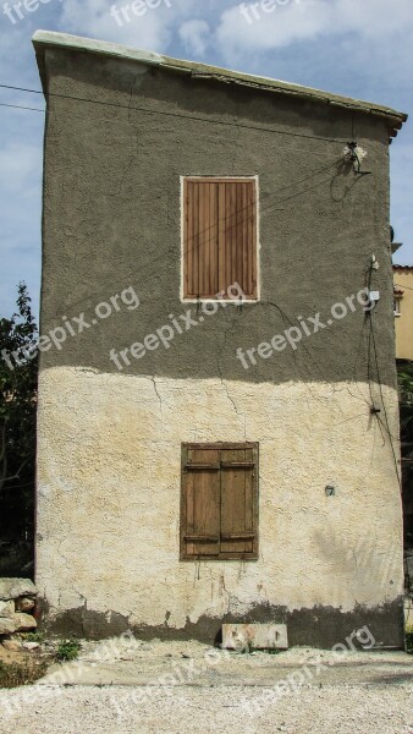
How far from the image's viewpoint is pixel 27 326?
12352mm

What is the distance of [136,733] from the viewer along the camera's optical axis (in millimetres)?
6625

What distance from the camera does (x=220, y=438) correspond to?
953 centimetres

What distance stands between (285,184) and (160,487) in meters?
3.93

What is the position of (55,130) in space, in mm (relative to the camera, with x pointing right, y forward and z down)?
(-1812, 9891, -2839)

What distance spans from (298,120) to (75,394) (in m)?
4.28

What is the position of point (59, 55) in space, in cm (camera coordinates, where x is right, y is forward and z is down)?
(-177, 991, -374)

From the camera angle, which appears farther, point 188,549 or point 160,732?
point 188,549

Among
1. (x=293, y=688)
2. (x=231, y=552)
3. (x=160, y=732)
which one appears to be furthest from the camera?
(x=231, y=552)

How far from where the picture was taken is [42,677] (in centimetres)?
805

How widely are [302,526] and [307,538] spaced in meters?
0.15

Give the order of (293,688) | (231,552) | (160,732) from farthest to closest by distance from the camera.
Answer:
(231,552), (293,688), (160,732)

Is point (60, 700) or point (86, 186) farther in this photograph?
point (86, 186)

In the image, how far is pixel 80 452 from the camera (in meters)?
9.41

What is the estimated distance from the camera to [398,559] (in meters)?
9.55

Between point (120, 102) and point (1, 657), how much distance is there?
648cm

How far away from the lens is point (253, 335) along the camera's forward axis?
9719 mm

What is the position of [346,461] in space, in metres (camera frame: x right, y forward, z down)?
(1.63, 9.61, 1.10)

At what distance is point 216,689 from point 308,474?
2729 millimetres

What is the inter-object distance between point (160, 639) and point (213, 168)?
218 inches

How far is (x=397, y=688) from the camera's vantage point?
310 inches

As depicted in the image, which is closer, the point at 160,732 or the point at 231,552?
the point at 160,732

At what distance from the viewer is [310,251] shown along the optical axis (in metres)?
9.90
